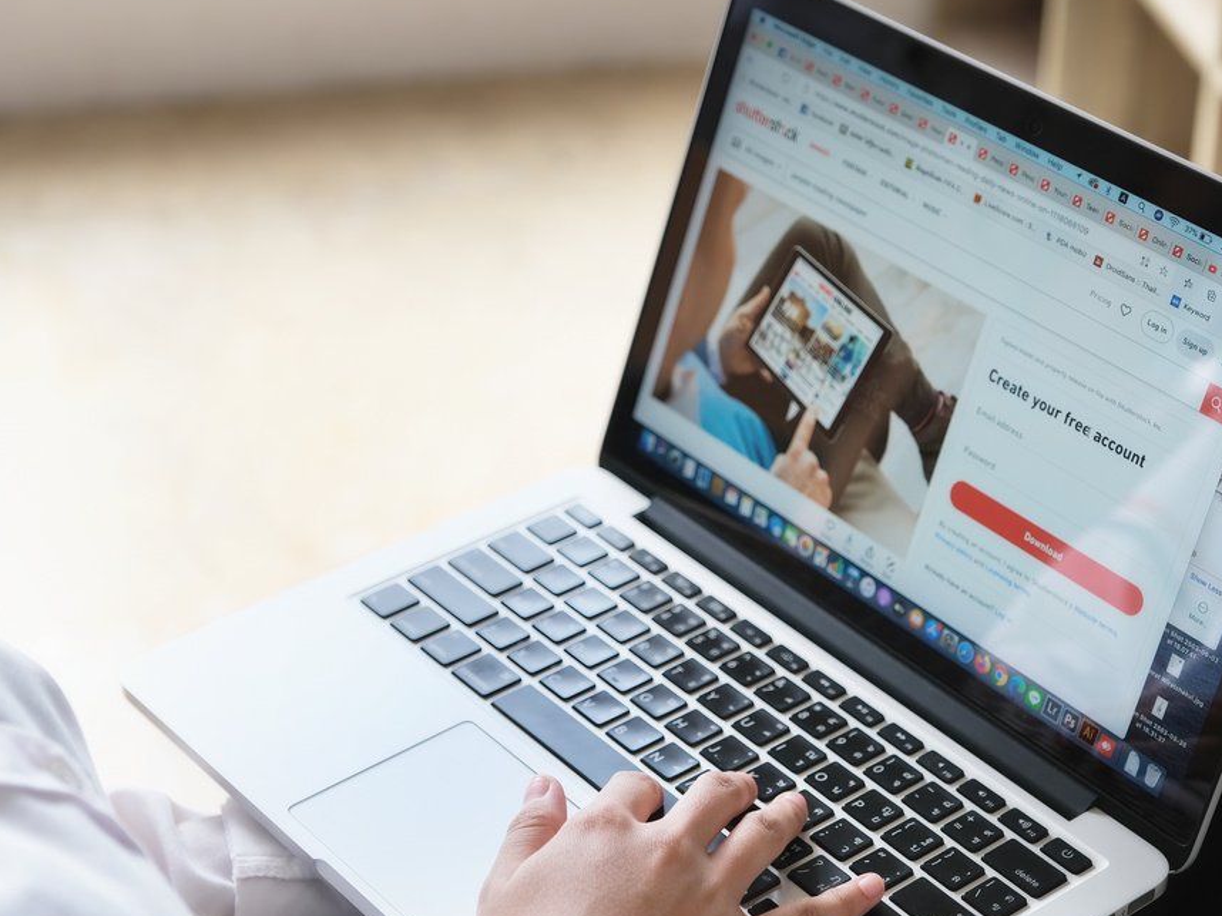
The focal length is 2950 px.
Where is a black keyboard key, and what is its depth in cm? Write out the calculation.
Pixel: (561, 734)
Opposite edges: (504, 694), (614, 774)
Size in pixels = sqrt((614 - 504)^2 + (774 - 694)^2) = 136 px
Real size: about 4.9 cm
Distance from the camera = focal length * real size / size in pixels = 2950 * 4.9 / 136 = 106.3 cm
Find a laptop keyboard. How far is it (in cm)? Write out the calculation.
Pixel: (728, 712)
Opposite edges: (435, 564), (1027, 905)
Size in pixels = sqrt((1027 - 435)^2 + (905 - 564)^2) = 683 px
Real size: about 24.8 cm
Distance from the camera = focal length * real size / size in pixels = 2950 * 24.8 / 683 = 107.1 cm
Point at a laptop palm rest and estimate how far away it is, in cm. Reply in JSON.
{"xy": [425, 828], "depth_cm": 102.8}
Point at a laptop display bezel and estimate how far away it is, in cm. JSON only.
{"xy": [1134, 177], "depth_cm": 101.0}
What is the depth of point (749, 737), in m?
1.058
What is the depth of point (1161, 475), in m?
1.007
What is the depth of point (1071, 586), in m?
1.039
